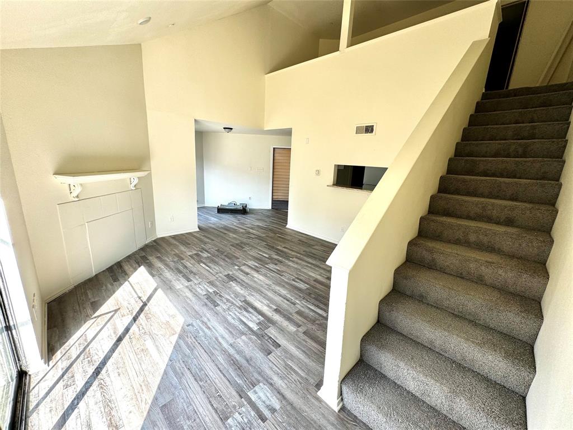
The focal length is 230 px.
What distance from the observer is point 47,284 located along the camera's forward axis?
257cm

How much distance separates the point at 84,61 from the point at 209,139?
4587 mm

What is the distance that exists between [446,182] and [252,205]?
6177 millimetres

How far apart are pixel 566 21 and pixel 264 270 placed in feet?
21.0

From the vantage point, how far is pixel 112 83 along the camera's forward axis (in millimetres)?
3283

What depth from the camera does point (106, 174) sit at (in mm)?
2838

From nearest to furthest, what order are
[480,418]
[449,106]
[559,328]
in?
[559,328]
[480,418]
[449,106]

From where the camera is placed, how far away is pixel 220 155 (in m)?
7.46

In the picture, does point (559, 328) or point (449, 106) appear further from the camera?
point (449, 106)

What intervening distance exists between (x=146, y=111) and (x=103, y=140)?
3.61 ft

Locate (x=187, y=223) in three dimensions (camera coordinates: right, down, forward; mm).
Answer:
(-2181, 190, 5105)

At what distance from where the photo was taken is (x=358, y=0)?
4.82 metres

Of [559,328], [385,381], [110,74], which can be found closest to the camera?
[559,328]

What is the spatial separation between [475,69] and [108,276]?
5.12 metres

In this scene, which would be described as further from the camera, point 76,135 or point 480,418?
point 76,135

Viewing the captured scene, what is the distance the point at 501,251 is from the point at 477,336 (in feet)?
2.44

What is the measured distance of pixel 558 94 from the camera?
249 centimetres

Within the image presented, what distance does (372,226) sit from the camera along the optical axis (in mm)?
1449

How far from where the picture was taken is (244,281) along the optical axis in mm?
3197

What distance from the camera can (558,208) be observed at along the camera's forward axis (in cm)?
167

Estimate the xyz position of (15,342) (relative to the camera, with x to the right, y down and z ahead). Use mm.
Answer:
(-1944, 917, 1667)

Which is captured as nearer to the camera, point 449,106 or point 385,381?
point 385,381

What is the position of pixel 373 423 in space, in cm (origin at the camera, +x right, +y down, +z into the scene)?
(52, 125, 140)
